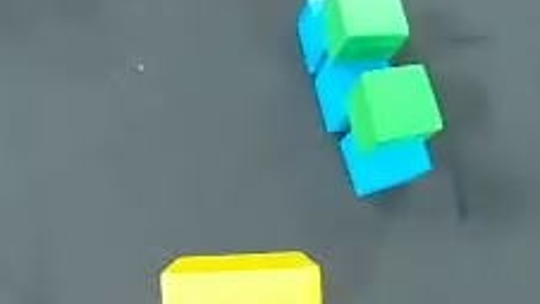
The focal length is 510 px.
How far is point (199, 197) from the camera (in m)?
0.241
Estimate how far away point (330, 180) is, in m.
0.250
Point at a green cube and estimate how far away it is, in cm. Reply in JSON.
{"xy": [395, 108], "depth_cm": 19.8}
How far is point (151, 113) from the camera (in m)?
0.249
